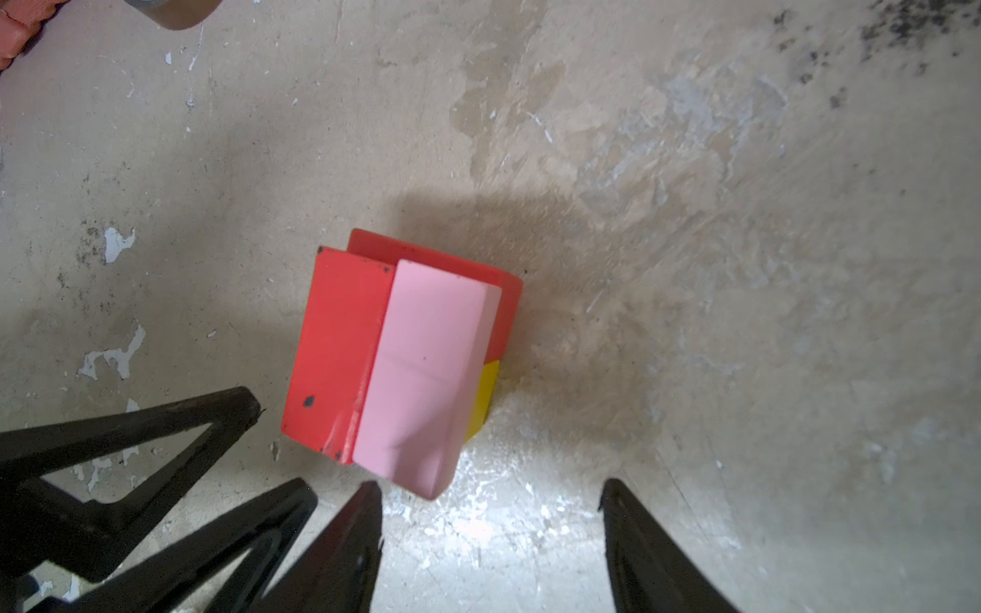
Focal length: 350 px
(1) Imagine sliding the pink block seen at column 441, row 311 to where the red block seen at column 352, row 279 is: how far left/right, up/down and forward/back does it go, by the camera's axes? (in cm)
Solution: 2.9 centimeters left, then 0.9 centimeters up, then 1.0 centimeters forward
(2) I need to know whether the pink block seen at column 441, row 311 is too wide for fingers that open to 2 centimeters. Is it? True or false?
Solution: True
